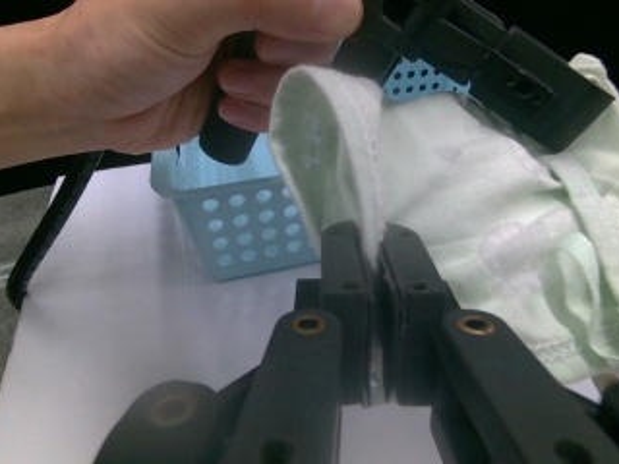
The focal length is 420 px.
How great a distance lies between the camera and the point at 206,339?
10.09 inches

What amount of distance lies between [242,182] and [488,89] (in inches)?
5.40

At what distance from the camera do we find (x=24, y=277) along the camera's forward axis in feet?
0.92

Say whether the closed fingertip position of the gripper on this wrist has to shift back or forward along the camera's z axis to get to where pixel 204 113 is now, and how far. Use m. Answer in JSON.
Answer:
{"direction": "forward", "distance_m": 0.071}

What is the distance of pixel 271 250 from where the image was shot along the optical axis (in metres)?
0.27

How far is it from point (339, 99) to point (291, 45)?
0.181 feet

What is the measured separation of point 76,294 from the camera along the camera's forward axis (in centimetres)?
28.6

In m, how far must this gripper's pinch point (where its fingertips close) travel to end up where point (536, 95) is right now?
0.07

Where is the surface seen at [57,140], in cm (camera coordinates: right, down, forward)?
(-10.8, -3.9, 18.3)

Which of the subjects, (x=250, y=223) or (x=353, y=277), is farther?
(x=250, y=223)

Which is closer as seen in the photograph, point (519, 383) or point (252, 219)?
point (519, 383)

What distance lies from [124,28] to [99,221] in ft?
0.77

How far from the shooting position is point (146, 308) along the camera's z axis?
0.904 ft

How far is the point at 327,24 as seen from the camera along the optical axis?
0.379ft

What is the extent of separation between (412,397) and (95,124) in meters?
0.16

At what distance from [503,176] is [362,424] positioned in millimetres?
154

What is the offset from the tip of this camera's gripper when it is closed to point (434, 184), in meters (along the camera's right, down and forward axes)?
(0.021, -0.020, 0.005)

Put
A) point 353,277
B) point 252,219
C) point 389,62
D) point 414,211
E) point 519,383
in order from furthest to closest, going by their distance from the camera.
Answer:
point 252,219
point 389,62
point 414,211
point 353,277
point 519,383

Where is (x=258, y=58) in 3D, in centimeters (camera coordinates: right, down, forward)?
(-1.9, -6.5, 15.7)

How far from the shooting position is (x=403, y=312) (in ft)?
0.24

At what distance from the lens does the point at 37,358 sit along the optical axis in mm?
253

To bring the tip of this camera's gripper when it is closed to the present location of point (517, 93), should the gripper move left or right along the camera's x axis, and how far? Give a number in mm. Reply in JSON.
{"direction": "right", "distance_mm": 47}

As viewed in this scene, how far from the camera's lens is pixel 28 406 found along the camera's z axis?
9.14 inches

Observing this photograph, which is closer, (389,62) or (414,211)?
(414,211)

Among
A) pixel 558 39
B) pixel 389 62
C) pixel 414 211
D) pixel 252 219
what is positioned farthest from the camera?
pixel 558 39

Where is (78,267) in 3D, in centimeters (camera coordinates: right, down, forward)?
(-16.4, 2.5, 30.4)

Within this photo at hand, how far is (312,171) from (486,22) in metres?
0.07
